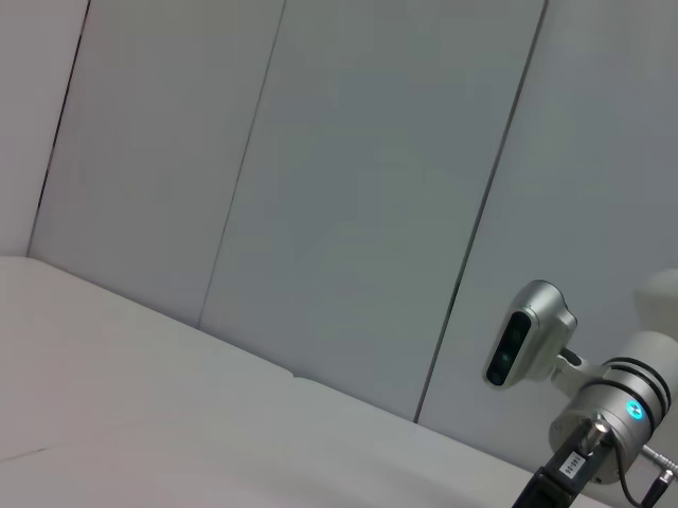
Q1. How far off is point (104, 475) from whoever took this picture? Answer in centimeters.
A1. approximately 51.3cm

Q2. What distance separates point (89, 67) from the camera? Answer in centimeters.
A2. approximately 109.1cm

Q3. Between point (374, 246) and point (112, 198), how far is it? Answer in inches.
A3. approximately 18.3in

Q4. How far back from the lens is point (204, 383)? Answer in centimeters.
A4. approximately 78.8cm

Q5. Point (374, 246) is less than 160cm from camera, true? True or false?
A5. true

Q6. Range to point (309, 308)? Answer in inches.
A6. approximately 36.9in

